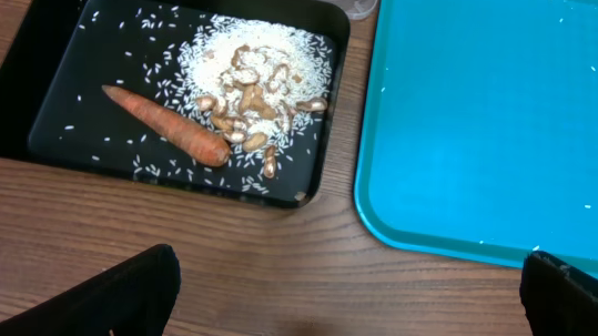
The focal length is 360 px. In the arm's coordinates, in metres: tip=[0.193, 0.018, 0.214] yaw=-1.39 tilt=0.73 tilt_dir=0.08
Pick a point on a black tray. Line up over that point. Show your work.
Black tray: at (62, 70)
Spot straight below the gripper: (325, 245)
Gap right in the image ≈ -0.245 m
Gap up in the image ≈ 0.150 m
Image right, in the arm's axes = (cos(yaw), sin(yaw)) = (cos(-1.39), sin(-1.39)) = (0.180, -0.984)
Image up, in the arm's axes = (-sin(yaw), cos(yaw)) = (0.984, 0.180)
Move = gap right * image right + gap up * image up = -0.245 * (0.180, -0.984) + 0.150 * (0.984, 0.180) = (0.103, 0.268) m
Target = tip + move = (0.193, 0.018) + (0.103, 0.268) = (0.296, 0.286) m
Length of the move = sqrt(0.103^2 + 0.268^2) = 0.287 m
Lined up to begin with (within 0.02 m)? 0.287 >= 0.02, so no
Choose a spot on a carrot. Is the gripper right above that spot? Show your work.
Carrot: at (163, 125)
Spot straight below the gripper: (325, 245)
Gap right in the image ≈ -0.138 m
Gap up in the image ≈ 0.094 m
Image right, in the arm's axes = (cos(yaw), sin(yaw)) = (cos(-1.39), sin(-1.39)) = (0.180, -0.984)
Image up, in the arm's axes = (-sin(yaw), cos(yaw)) = (0.984, 0.180)
Move = gap right * image right + gap up * image up = -0.138 * (0.180, -0.984) + 0.094 * (0.984, 0.180) = (0.068, 0.153) m
Target = tip + move = (0.193, 0.018) + (0.068, 0.153) = (0.261, 0.171) m
Length of the move = sqrt(0.068^2 + 0.153^2) = 0.167 m
Lined up (within 0.02 m)? 0.167 >= 0.02, so no
